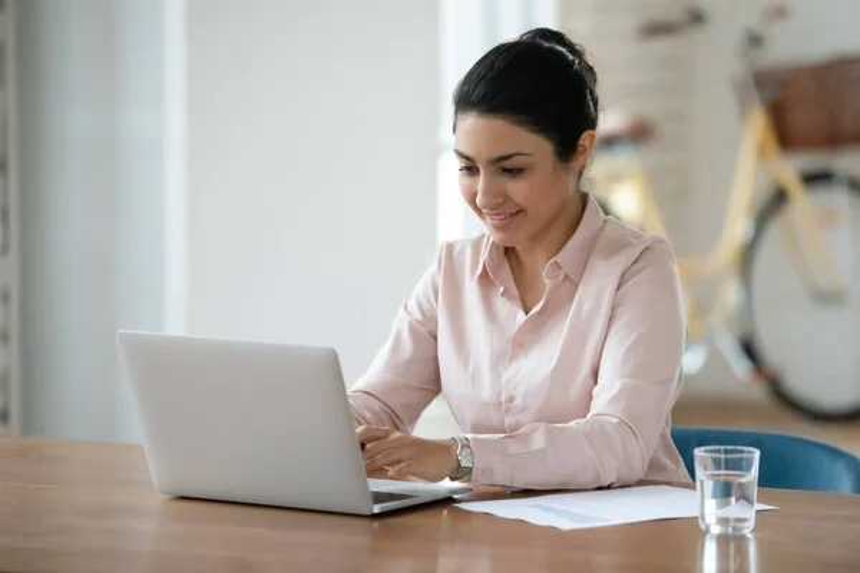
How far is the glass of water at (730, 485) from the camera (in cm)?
283.1
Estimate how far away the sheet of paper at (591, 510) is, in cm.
296.5
